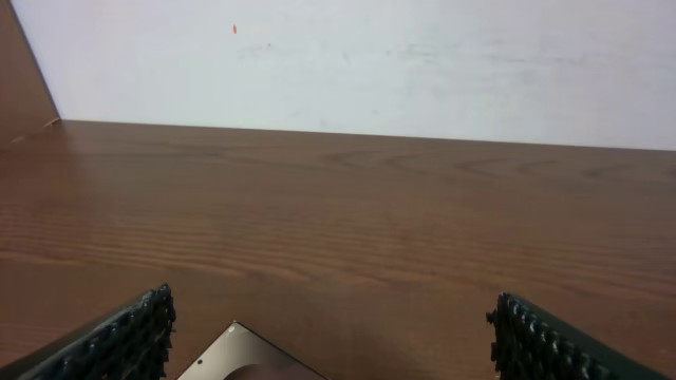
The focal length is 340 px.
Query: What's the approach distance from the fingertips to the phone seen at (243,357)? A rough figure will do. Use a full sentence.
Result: The fingertips would draw level with the phone seen at (243,357) after a forward move of 4 in.
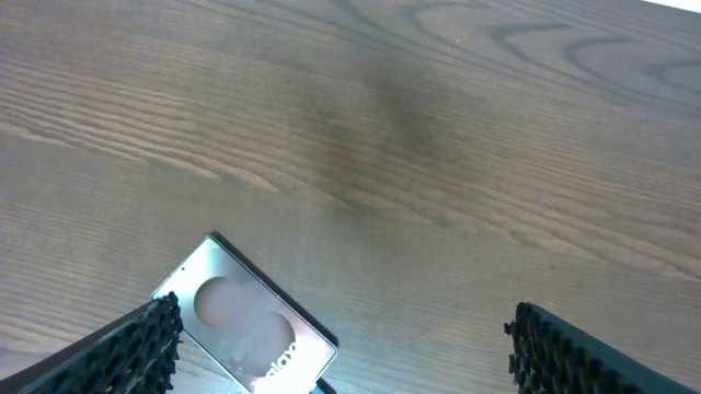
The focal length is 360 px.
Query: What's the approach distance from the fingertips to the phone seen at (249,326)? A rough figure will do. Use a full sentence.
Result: The fingertips would draw level with the phone seen at (249,326) after a forward move of 6 in.
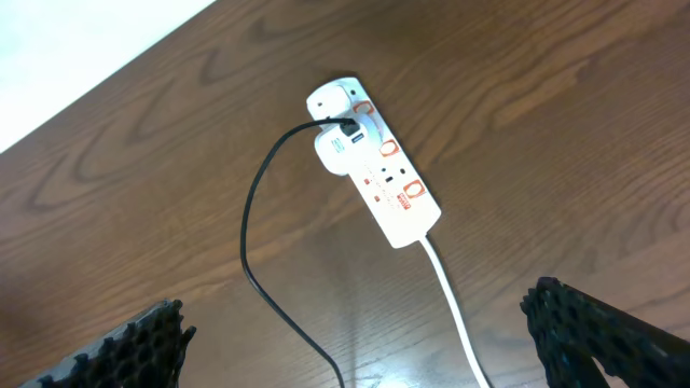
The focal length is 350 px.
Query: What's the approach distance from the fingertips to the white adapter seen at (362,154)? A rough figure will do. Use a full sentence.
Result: The fingertips would draw level with the white adapter seen at (362,154) after a forward move of 11 in.
